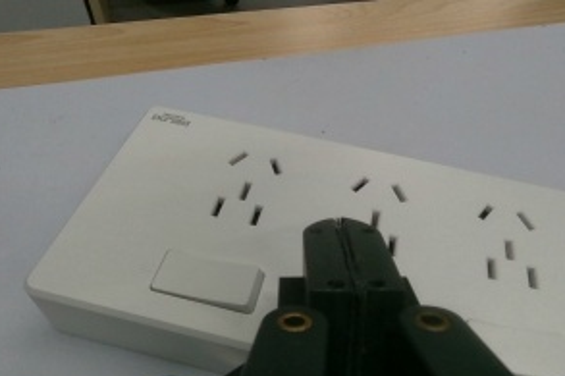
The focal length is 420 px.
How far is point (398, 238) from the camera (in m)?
0.133
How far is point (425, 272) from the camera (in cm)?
12.6
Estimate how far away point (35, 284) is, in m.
0.114
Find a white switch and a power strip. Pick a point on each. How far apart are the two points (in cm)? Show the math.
White switch: pixel (218, 284), depth ≈ 11.7 cm
Power strip: pixel (558, 265), depth ≈ 13.2 cm
Difference across the image ≈ 10.5 cm
Depth difference = 13.2 − 11.7 = 1.5 cm
Distance = √(difference across the image² + depth difference²) = √(10.5² + 1.5²) = 10.6 cm
